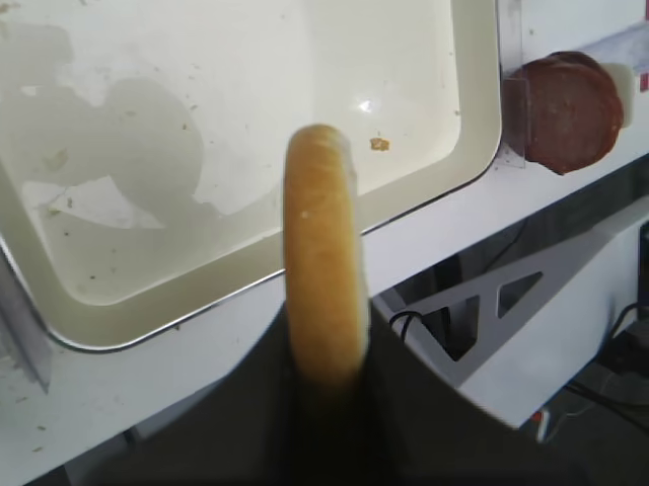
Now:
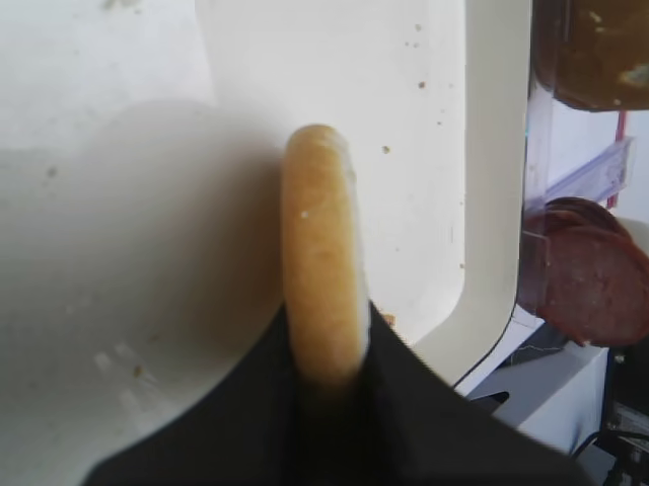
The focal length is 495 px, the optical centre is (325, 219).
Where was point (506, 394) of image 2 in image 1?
[540, 274]
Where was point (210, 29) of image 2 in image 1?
out of view
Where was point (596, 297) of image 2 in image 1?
[567, 124]
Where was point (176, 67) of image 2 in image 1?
out of view
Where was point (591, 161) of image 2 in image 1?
[607, 36]
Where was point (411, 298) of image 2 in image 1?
[405, 130]
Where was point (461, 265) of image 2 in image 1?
[457, 112]
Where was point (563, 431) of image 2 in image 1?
[597, 310]
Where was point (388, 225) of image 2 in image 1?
[377, 59]
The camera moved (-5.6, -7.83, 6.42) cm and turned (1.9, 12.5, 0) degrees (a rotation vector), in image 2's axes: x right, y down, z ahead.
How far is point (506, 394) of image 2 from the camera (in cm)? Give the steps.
Same point in image 1: (540, 274)
Lens distortion: small
Without the rotation = (540, 274) rotated by (-1.9, -12.5, 0) degrees = (422, 287)
Disparity in y = 287 − 394 = -107 px
Pixels from centre = 287 − 219 = 68 px
Depth = (focal length × move down − pixels from centre × move ahead) / disparity = (495 × (-7.83) − 68 × 6.42) / (-107) = (-3875.85 − 436.56) / (-107) = -4312.41 / (-107) = 40.3 cm
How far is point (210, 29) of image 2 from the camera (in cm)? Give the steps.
Same point in image 1: out of view, so can't triangulate
Estimated depth ≈ 13.2 cm
